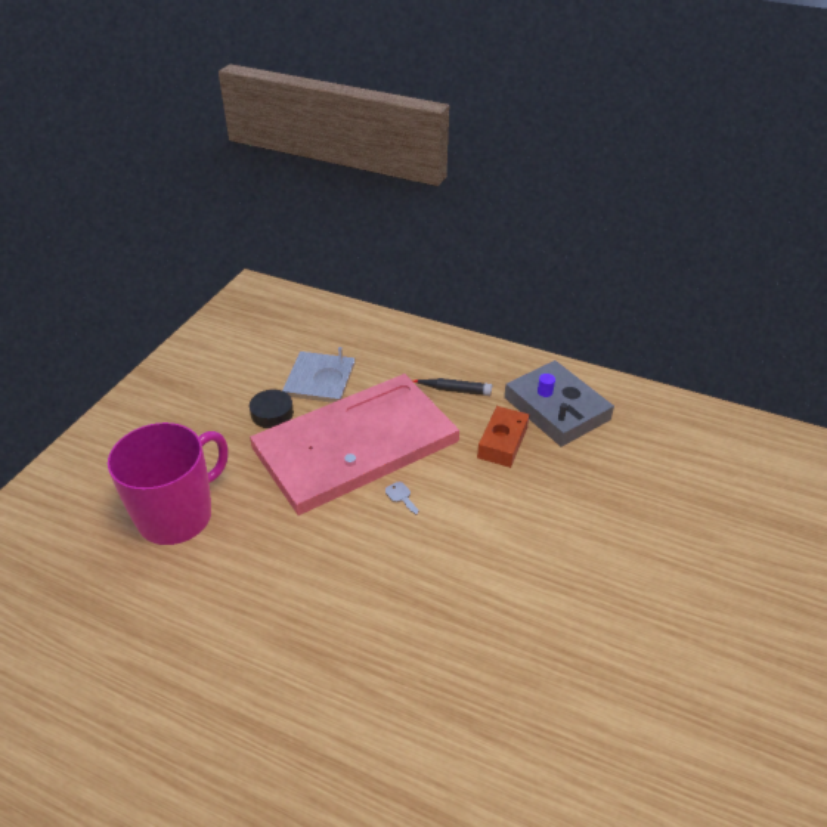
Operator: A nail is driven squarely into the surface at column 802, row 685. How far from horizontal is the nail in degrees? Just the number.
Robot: 90
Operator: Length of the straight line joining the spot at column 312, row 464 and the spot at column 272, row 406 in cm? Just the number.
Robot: 10.5
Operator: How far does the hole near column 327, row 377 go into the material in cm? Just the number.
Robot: 0.6
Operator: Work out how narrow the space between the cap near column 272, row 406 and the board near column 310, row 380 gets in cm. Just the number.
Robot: 0.7
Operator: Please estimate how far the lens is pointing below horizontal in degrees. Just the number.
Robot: 43
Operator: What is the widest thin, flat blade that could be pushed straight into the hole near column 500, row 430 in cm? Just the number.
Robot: 1.9
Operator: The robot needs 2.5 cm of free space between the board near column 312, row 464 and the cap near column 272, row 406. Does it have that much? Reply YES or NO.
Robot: NO.
